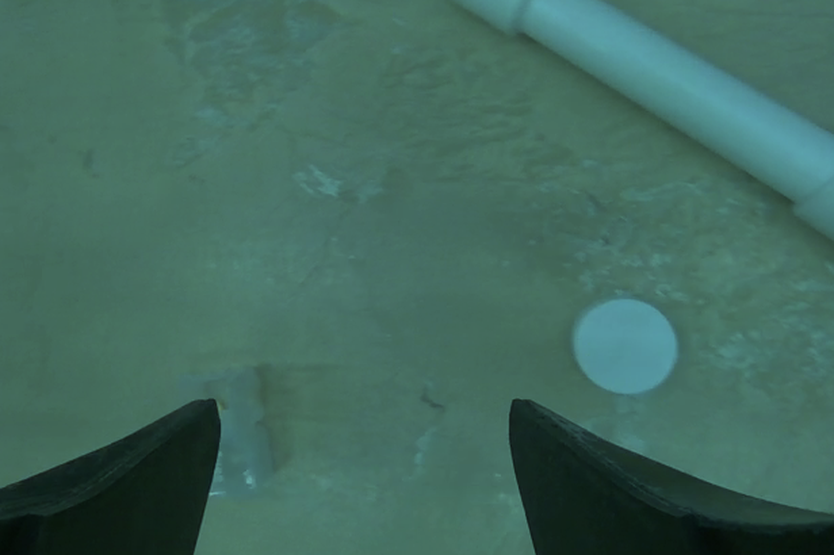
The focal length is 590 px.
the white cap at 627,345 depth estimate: 9.3 in
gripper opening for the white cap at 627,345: 1.6 in
